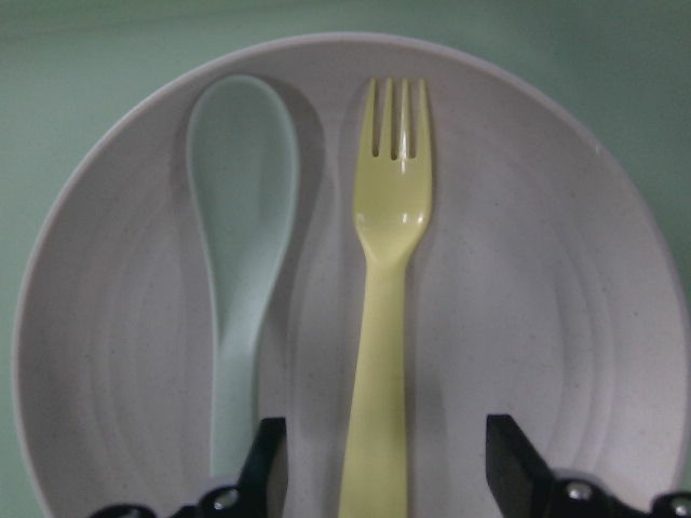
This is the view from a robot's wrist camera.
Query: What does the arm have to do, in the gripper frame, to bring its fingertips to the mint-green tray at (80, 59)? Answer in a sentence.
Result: In the gripper frame, the offset from the fingertips to the mint-green tray at (80, 59) is 108 mm to the left, 127 mm up and 31 mm forward.
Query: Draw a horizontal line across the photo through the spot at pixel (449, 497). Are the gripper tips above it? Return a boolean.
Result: True.
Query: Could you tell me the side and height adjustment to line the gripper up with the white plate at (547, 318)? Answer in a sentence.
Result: The in-plane displacement between the gripper axis and the white plate amounts to 53 mm to the right and 39 mm up.
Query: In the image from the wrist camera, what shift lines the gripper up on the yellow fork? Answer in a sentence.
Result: The horizontal and vertical correction to target the yellow fork is 2 mm to the right and 77 mm up.
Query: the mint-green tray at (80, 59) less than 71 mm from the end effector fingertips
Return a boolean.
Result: False
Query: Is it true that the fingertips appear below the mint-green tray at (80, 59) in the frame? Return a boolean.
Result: True.
